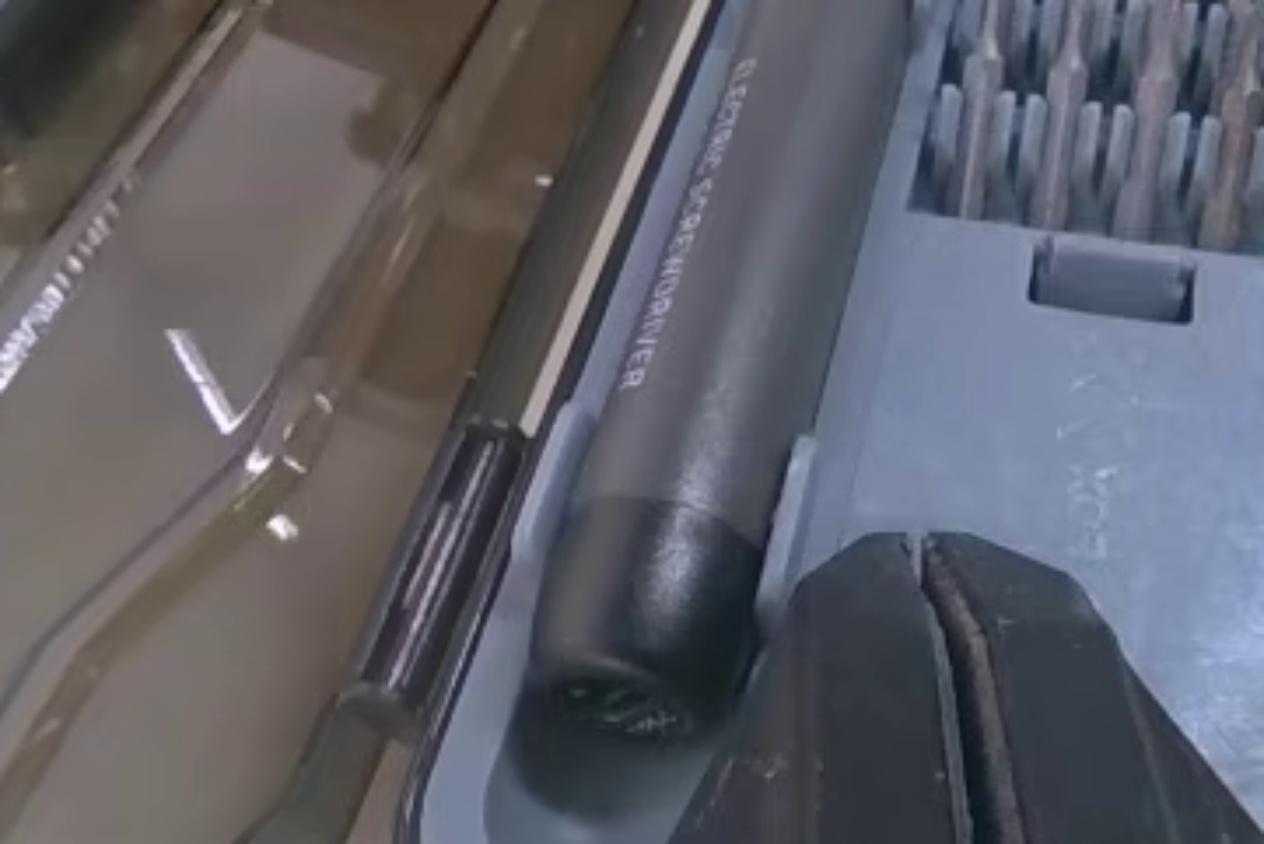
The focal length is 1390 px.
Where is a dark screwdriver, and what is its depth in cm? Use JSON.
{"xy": [740, 225], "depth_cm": 12.1}
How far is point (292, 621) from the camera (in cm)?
12.4
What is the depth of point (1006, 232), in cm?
13.0
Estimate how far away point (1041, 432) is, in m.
0.12
